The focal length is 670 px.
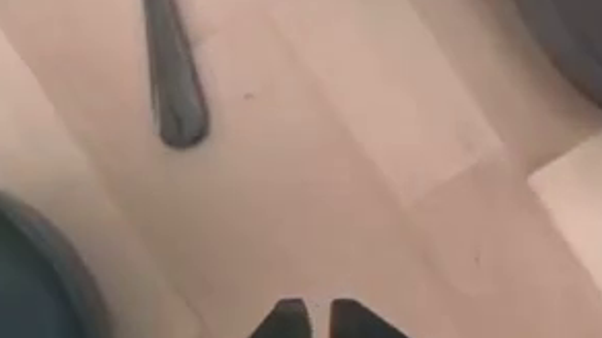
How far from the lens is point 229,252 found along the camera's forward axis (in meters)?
0.272

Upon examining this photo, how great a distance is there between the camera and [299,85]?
0.886 feet

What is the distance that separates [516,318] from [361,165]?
0.282 feet

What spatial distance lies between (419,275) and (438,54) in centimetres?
8.7

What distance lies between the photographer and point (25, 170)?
27.6 cm

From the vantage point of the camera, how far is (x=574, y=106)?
0.871 ft

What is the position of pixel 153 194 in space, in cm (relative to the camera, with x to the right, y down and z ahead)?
(-6.1, 1.1, 27.3)

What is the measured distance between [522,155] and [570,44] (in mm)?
44

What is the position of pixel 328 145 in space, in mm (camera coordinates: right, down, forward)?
(10, -9, 270)

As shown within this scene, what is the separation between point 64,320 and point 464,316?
0.528 feet

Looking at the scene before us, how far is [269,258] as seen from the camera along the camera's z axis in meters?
0.271

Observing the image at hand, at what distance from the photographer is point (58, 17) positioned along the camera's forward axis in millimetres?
274

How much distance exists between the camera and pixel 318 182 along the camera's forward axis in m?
0.270

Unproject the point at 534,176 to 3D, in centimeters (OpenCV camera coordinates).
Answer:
(9.0, 0.3, 26.6)

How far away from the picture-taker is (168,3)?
26.9 cm

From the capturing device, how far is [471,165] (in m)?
0.268

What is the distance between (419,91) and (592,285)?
0.101 m

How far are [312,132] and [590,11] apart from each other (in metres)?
0.113
